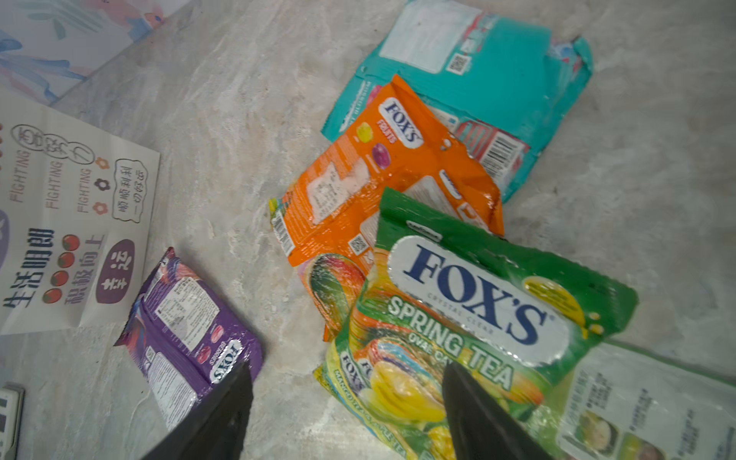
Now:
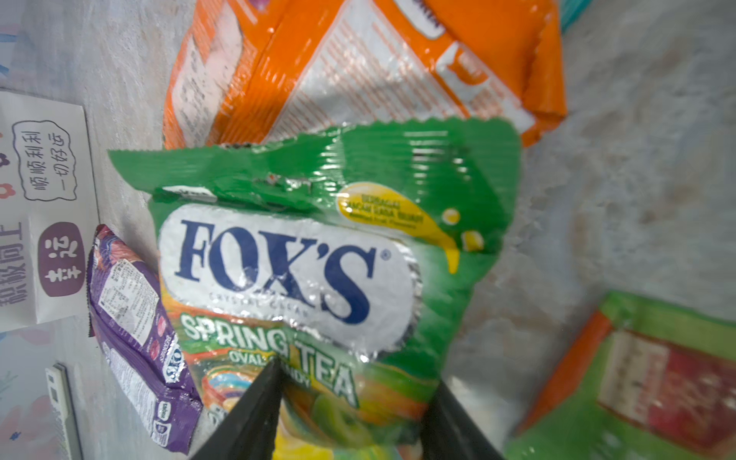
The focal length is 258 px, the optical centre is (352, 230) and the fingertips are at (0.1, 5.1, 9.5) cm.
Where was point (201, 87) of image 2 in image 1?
[336, 189]
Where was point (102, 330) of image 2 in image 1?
[152, 336]
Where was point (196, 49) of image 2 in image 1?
[335, 171]
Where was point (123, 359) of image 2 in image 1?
[169, 362]
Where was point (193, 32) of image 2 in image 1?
[332, 161]
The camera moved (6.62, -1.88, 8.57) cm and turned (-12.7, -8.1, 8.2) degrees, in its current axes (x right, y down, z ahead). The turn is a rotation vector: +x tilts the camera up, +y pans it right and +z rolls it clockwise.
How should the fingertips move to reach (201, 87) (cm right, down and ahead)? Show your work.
Match in image 1: (336, 189)
Lens distortion: small
With the camera's turn undone = (336, 189) rotated by (12.7, 8.1, -8.2) degrees = (362, 128)
Shift in x = 362 − 201 = 161 px
Pixels from centre = 362 − 352 = 10 px
Depth = (focal length × move right − pixels from centre × move ahead) / shift = (258 × 6.62 − 10 × 8.57) / 161 = (1707.96 − 85.7) / 161 = 1622.26 / 161 = 10.1 cm
Right of the camera ≈ -5.9 cm
Down from the camera ≈ -5.2 cm
From the fingertips = (right, down, depth) − fingertips = (-5.9, -5.2, 10.1) − (0.1, 5.1, 9.5) = (-6.0, -10.3, 0.6) cm
Between the fingers? no
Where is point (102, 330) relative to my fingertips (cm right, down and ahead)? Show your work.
Match in image 1: (152, 336)
Lens distortion: small
With the camera's turn undone = (152, 336) rotated by (12.7, 8.1, -8.2) degrees = (226, 288)
Shift in x = 226 − 102 = 124 px
Pixels from centre = 226 − 352 = -126 px
Depth = (focal length × move right − pixels from centre × move ahead) / shift = (258 × 6.62 − (-126) × 8.57) / 124 = (1707.96 − (-1079.82)) / 124 = 2787.78 / 124 = 22.5 cm
Right of the camera ≈ -21.7 cm
Down from the camera ≈ 8.2 cm
From the fingertips = (right, down, depth) − fingertips = (-21.7, 8.2, 22.5) − (0.1, 5.1, 9.5) = (-21.8, 3.1, 13.0) cm
Between the fingers? no
